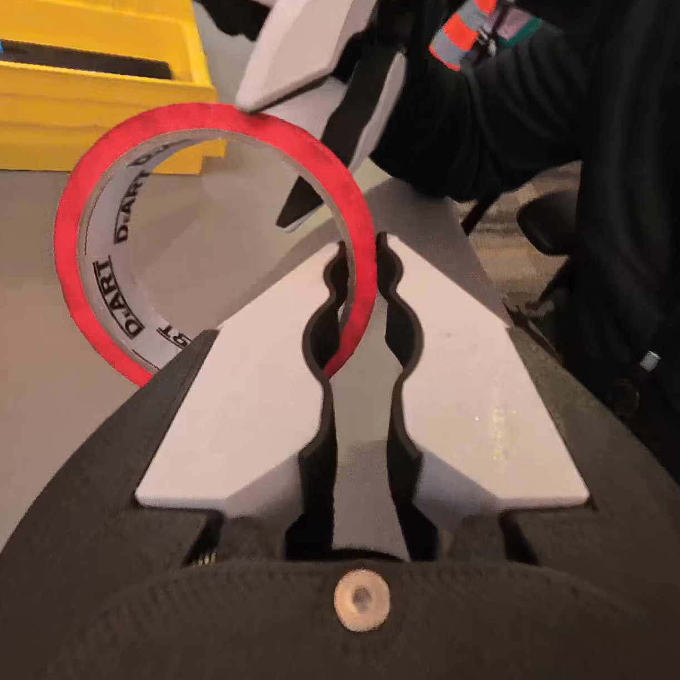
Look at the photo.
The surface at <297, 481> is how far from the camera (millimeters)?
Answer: 73 mm
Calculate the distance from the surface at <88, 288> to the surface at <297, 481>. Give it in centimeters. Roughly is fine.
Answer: 10 cm
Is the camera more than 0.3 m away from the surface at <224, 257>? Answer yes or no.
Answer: yes
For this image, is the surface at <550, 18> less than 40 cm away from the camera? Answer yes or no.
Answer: yes
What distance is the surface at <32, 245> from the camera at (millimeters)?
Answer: 342 mm
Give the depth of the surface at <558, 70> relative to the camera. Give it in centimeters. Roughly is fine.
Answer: 35 cm
